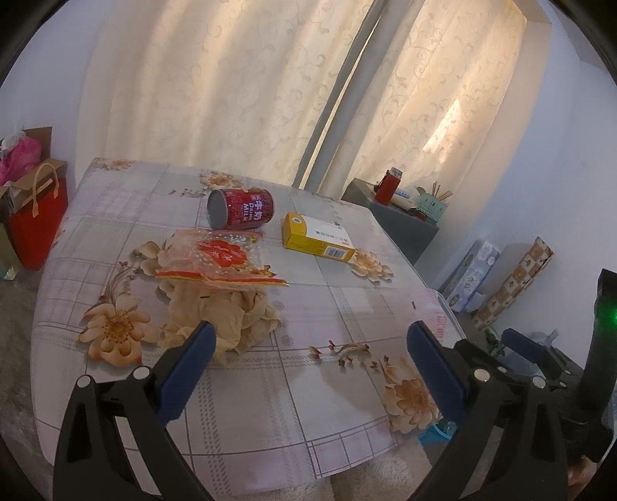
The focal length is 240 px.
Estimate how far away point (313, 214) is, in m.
0.50
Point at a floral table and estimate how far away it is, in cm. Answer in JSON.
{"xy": [309, 405], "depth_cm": 19.3}
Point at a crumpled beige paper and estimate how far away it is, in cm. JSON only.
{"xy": [220, 312], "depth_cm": 20.6}
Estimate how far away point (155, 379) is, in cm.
6.1
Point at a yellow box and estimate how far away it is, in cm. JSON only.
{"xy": [318, 238], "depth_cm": 37.7}
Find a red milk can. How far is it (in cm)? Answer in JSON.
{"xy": [241, 208], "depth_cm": 33.2}
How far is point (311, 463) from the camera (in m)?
0.15
